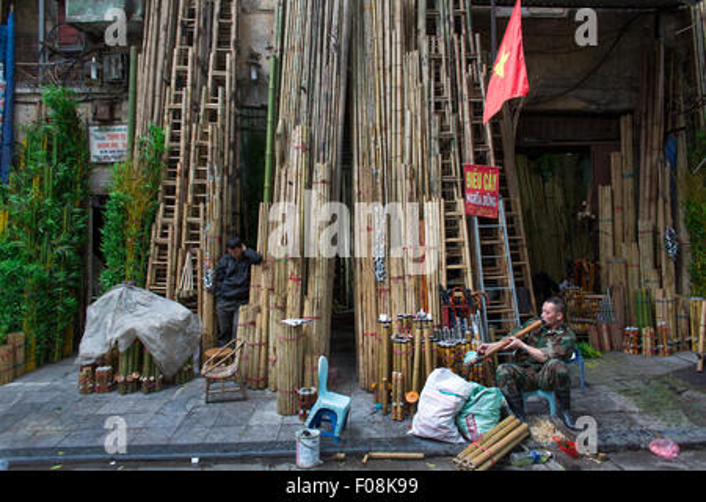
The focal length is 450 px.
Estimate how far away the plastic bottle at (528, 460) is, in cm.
366.6
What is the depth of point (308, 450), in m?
3.646
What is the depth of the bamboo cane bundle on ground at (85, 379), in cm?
528.5
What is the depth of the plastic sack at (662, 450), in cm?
382.2
